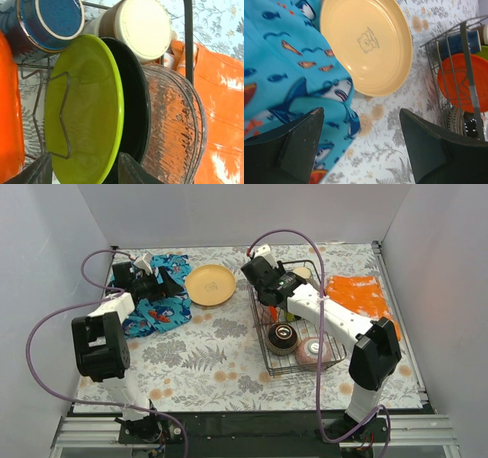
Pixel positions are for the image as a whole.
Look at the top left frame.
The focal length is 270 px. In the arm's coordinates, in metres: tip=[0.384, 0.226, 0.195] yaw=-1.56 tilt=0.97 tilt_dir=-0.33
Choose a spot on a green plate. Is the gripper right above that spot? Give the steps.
Green plate: pixel (84, 109)
Going straight down, the gripper lands at: (19, 144)
Offset right in the image ≈ 0.034 m
Offset up in the image ≈ 0.034 m
Image right, in the arm's axes = (cos(yaw), sin(yaw)) = (cos(-1.56), sin(-1.56)) = (0.011, -1.000)
Image up, in the arm's axes = (-sin(yaw), cos(yaw)) = (1.000, 0.011)
Move = offset right × image right + offset up × image up = 0.034 × (0.011, -1.000) + 0.034 × (1.000, 0.011) = (0.034, -0.034) m
Goal = tip + move = (0.384, 0.226) + (0.034, -0.034) = (0.418, 0.192) m
Length of the move = √(0.034² + (-0.034)²) = 0.048 m
Lined up (within 0.02 m)? 0.048 ≥ 0.02, so no
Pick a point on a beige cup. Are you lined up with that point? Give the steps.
Beige cup: pixel (138, 24)
Going straight down, the gripper lands at: (19, 144)
Offset right in the image ≈ 0.089 m
Offset up in the image ≈ 0.116 m
Image right, in the arm's axes = (cos(yaw), sin(yaw)) = (cos(-1.56), sin(-1.56)) = (0.011, -1.000)
Image up, in the arm's axes = (-sin(yaw), cos(yaw)) = (1.000, 0.011)
Move = offset right × image right + offset up × image up = 0.089 × (0.011, -1.000) + 0.116 × (1.000, 0.011) = (0.117, -0.088) m
Goal = tip + move = (0.384, 0.226) + (0.117, -0.088) = (0.501, 0.138) m
Length of the move = √(0.117² + (-0.088)²) = 0.146 m
Lined up (within 0.02 m)? 0.146 ≥ 0.02, so no
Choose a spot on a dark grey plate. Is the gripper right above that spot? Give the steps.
Dark grey plate: pixel (136, 116)
Going straight down, the gripper lands at: (19, 144)
Offset right in the image ≈ 0.061 m
Offset up in the image ≈ 0.027 m
Image right, in the arm's axes = (cos(yaw), sin(yaw)) = (cos(-1.56), sin(-1.56)) = (0.011, -1.000)
Image up, in the arm's axes = (-sin(yaw), cos(yaw)) = (1.000, 0.011)
Move = offset right × image right + offset up × image up = 0.061 × (0.011, -1.000) + 0.027 × (1.000, 0.011) = (0.028, -0.061) m
Goal = tip + move = (0.384, 0.226) + (0.028, -0.061) = (0.412, 0.165) m
Length of the move = √(0.028² + (-0.061)²) = 0.067 m
Lined up (within 0.02 m)? 0.067 ≥ 0.02, so no
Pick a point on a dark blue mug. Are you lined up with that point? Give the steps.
Dark blue mug: pixel (40, 14)
Going straight down, the gripper lands at: (19, 144)
Offset right in the image ≈ -0.007 m, ignoring height (the point only appears right of the landing spot because of the viewpoint)
Offset up in the image ≈ 0.107 m
Image right, in the arm's axes = (cos(yaw), sin(yaw)) = (cos(-1.56), sin(-1.56)) = (0.011, -1.000)
Image up, in the arm's axes = (-sin(yaw), cos(yaw)) = (1.000, 0.011)
Move = offset right × image right + offset up × image up = -0.007 × (0.011, -1.000) + 0.107 × (1.000, 0.011) = (0.107, 0.008) m
Goal = tip + move = (0.384, 0.226) + (0.107, 0.008) = (0.491, 0.234) m
Length of the move = √(0.107² + 0.008²) = 0.107 m
Lined up (within 0.02 m)? 0.107 ≥ 0.02, so no
